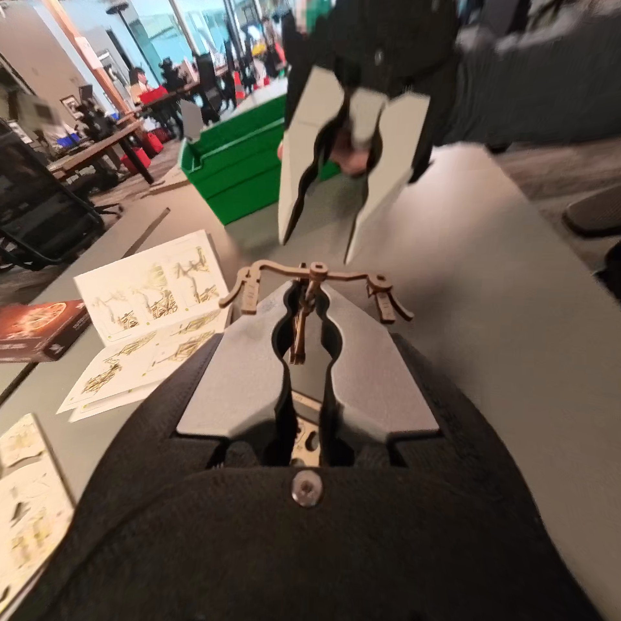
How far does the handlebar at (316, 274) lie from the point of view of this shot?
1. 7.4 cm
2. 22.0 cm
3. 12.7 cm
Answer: 3
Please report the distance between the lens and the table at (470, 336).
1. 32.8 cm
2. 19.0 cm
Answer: 2
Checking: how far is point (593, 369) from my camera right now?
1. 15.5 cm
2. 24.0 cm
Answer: 1
